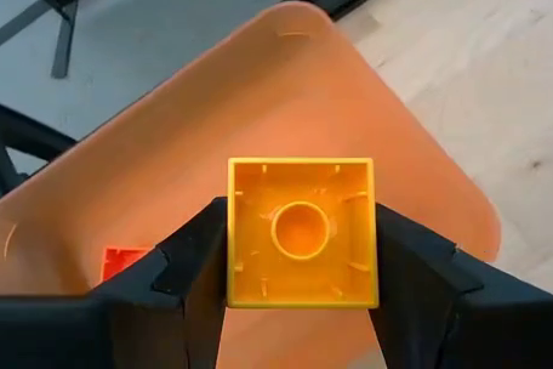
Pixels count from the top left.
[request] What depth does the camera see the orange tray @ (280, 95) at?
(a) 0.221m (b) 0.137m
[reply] a
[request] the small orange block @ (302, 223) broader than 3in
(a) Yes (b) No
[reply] b
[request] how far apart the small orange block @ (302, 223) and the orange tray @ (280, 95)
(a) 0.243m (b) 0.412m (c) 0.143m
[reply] c
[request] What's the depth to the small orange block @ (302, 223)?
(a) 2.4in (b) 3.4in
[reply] b
